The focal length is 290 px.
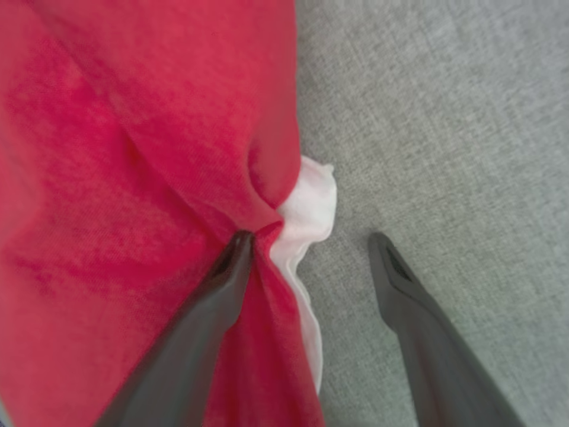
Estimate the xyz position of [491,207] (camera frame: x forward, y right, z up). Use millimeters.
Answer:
(94, 70, 2)

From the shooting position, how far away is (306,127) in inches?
3.96

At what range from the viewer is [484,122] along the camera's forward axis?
90 millimetres

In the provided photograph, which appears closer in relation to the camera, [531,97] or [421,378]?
[421,378]

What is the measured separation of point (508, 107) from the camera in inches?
3.45

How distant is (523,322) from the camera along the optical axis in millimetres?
98

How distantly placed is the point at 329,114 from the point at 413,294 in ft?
0.206

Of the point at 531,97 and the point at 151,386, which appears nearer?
the point at 151,386

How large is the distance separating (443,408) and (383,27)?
104mm

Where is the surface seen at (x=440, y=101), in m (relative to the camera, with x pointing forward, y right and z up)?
(0.091, 0.051, 0.036)

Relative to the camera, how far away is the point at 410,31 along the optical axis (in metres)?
0.089

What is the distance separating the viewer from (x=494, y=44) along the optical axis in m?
0.085

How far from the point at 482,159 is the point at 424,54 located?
3.9cm

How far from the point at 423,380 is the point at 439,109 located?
0.079m

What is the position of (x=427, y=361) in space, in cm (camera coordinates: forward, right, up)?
(6.1, 3.1, -3.2)

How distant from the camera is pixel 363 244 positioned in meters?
0.105

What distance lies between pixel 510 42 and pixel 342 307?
10.4 cm

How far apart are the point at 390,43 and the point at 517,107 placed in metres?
0.045

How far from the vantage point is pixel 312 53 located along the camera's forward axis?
9.6 centimetres

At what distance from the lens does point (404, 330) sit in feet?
0.233

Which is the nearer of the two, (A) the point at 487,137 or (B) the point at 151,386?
(B) the point at 151,386
